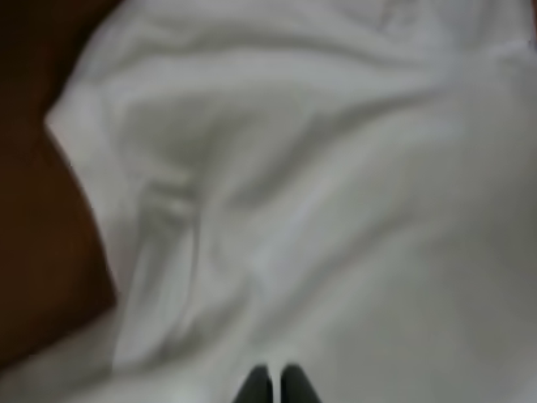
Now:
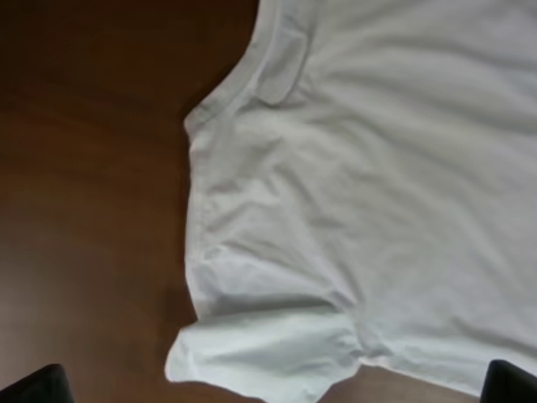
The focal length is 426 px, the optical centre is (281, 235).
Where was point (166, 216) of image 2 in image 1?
out of view
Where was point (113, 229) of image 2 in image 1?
out of view
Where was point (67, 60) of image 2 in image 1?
out of view
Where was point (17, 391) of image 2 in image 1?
on the gripper
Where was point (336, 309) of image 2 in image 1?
out of view
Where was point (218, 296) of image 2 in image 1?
out of view
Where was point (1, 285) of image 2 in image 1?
out of view
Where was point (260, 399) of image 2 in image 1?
out of view
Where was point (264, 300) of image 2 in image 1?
out of view
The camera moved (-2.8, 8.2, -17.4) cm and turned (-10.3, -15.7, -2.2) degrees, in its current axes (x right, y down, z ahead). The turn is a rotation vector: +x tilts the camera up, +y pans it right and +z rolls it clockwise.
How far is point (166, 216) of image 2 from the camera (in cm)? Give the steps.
Match in image 1: out of view, so can't triangulate
Depth by eye: about 38.9 cm
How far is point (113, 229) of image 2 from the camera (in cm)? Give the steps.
Match in image 1: out of view, so can't triangulate
Depth by eye: about 38.7 cm
